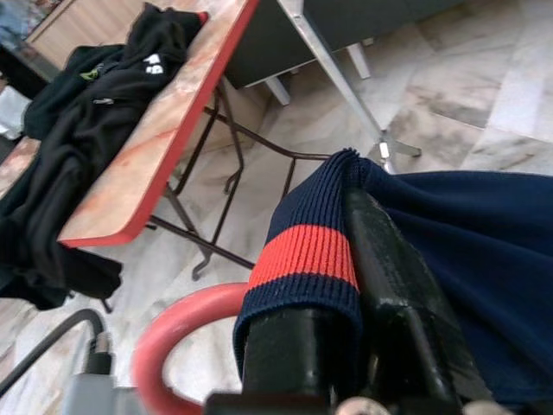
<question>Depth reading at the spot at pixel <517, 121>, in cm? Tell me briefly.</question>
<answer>Estimated at 96 centimetres.</answer>
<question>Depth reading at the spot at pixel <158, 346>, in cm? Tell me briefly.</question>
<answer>Estimated at 8 centimetres.</answer>
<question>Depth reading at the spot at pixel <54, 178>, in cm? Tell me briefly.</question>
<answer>Estimated at 48 centimetres.</answer>
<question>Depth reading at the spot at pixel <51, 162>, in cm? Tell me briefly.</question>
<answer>Estimated at 48 centimetres.</answer>
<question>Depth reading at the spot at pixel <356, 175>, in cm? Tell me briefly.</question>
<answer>Estimated at 9 centimetres.</answer>
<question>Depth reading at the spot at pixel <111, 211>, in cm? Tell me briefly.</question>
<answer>Estimated at 41 centimetres.</answer>
